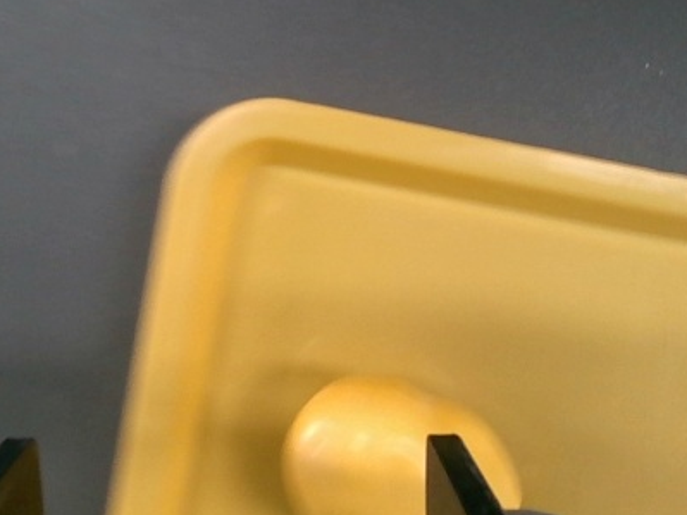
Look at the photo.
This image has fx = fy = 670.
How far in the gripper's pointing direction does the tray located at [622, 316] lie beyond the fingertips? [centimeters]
Around 11.5cm to go.

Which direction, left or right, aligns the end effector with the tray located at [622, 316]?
Looks like right.

